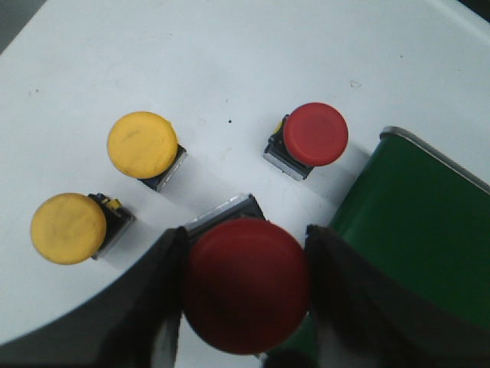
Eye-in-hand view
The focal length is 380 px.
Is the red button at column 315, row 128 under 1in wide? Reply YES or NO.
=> NO
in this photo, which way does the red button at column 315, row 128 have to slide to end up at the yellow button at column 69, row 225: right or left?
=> left
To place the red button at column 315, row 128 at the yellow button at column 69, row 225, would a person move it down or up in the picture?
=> down
